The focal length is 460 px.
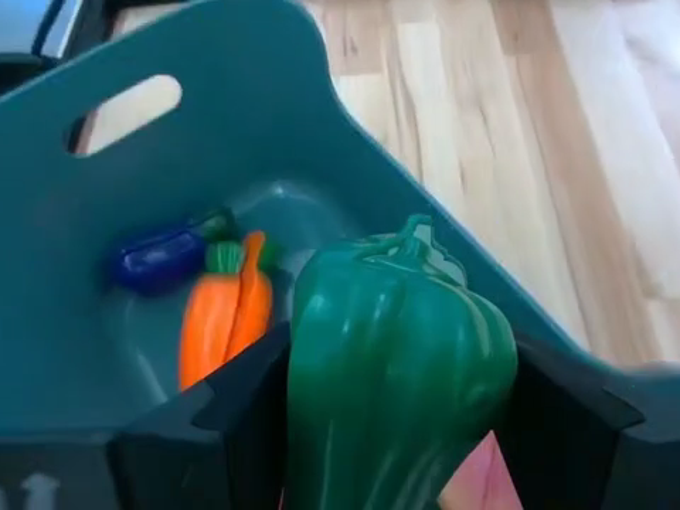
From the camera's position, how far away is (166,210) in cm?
27.2

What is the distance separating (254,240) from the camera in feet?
0.830

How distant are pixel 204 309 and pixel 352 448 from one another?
0.572 ft

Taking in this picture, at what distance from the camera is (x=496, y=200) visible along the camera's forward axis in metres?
0.283

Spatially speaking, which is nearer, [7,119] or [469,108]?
[7,119]

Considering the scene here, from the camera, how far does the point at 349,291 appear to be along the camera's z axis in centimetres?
7.5

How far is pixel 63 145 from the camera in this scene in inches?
8.40

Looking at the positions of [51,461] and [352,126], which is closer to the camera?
[51,461]

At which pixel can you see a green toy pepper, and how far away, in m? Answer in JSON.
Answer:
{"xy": [398, 370], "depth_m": 0.071}

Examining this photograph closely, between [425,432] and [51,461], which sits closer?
[51,461]

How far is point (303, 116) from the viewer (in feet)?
0.798

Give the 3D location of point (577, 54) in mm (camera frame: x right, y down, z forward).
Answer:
(172, -145, 330)

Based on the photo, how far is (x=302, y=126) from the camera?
251 mm

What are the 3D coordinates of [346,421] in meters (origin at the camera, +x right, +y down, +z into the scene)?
(0.001, 0.026, 0.072)

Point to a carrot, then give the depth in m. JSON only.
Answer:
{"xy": [224, 315], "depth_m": 0.230}

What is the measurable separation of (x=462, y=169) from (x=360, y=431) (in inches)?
9.86

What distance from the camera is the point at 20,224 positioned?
212 mm

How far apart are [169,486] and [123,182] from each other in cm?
23.3

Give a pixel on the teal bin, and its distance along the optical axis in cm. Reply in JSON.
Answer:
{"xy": [14, 284], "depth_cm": 20.4}

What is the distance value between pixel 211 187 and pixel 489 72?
214 millimetres
